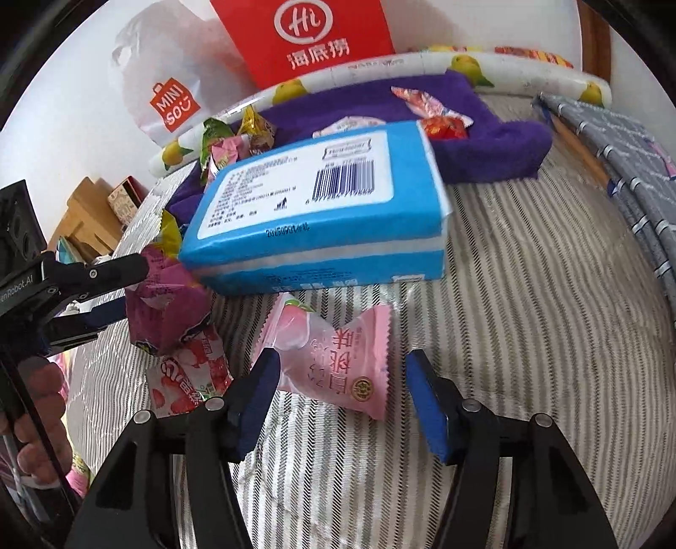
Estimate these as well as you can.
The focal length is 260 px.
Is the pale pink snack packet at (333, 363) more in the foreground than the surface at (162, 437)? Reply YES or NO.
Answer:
NO
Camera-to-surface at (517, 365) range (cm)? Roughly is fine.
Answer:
That's 11 cm.
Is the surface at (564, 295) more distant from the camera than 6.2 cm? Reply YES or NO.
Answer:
YES
